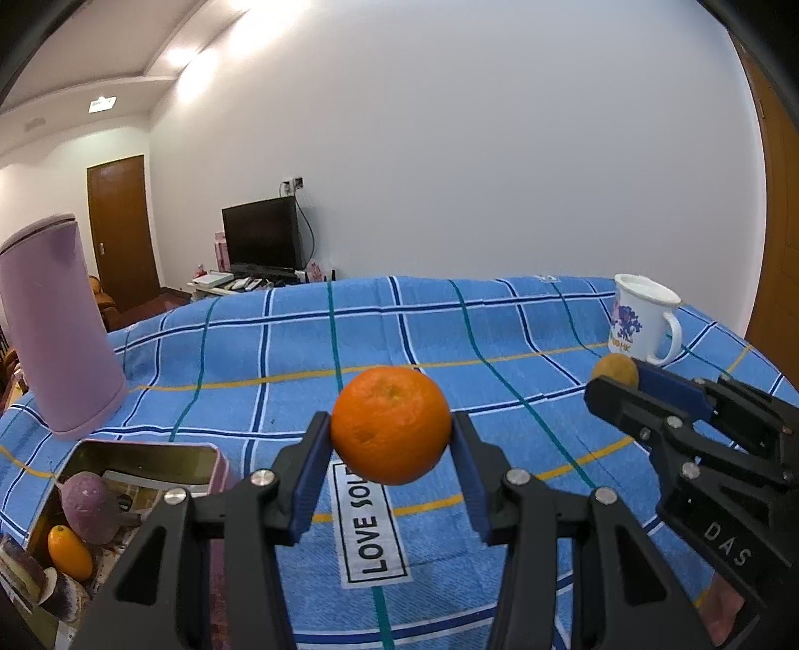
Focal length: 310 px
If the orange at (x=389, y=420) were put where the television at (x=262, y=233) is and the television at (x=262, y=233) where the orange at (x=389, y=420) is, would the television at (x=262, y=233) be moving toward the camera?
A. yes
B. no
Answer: A
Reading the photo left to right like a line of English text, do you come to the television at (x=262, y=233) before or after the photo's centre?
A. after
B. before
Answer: B
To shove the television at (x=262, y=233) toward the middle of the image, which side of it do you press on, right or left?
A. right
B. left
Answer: B
